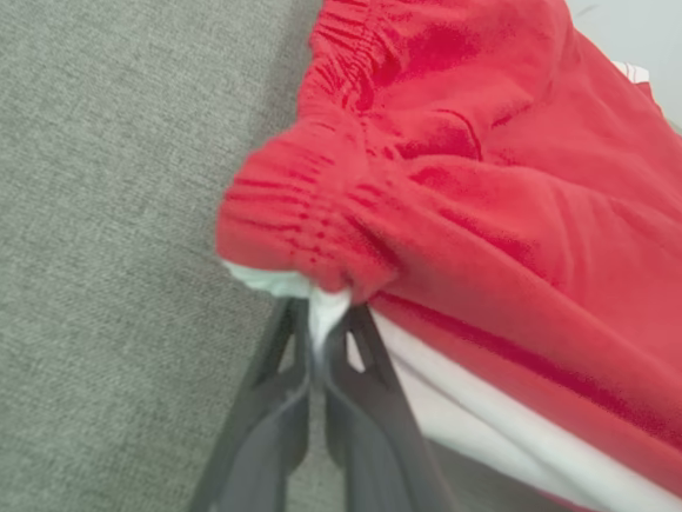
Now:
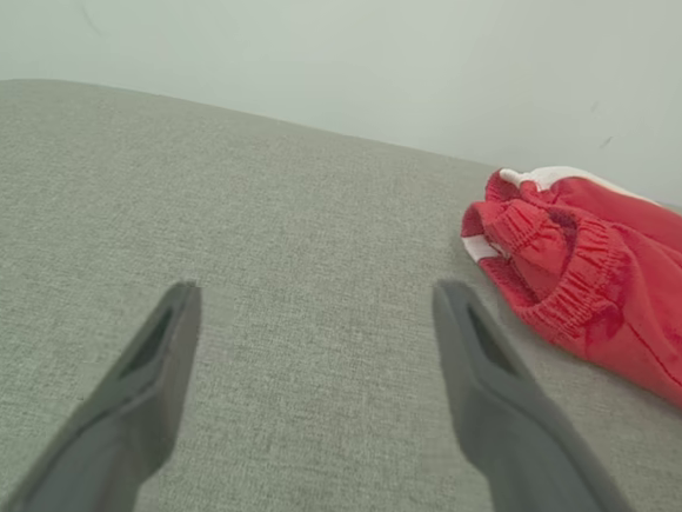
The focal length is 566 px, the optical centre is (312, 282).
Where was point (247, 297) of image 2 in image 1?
[152, 6]
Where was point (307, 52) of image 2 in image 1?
out of view
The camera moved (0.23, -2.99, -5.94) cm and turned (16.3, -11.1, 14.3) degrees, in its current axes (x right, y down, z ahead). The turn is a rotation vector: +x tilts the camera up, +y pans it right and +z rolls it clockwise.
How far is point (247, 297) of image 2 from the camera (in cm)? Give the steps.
In image 1: (152, 6)
Lens distortion: small
Corrected for the turn = (152, 6) rotated by (-16.3, 11.1, -14.3) degrees = (237, 219)
Parallax in y = 219 - 297 = -78 px
Pixels from centre = 219 - 282 = -63 px
Depth = (focal length * move down - pixels from centre * move ahead) / parallax = (566 * (-2.99) - (-63) * (-5.94)) / (-78) = (-1692.34 - 374.22) / (-78) = -2066.56 / (-78) = 26.5 cm
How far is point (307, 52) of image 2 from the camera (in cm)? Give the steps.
In image 1: out of view, so can't triangulate
Estimated depth: about 60.8 cm
